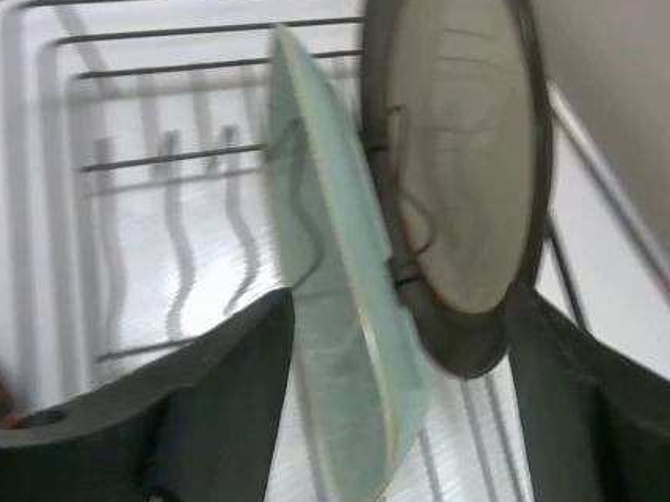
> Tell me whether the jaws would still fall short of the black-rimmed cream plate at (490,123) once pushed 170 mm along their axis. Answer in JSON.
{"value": false}
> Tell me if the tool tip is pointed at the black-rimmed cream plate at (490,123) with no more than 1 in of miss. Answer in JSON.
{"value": false}
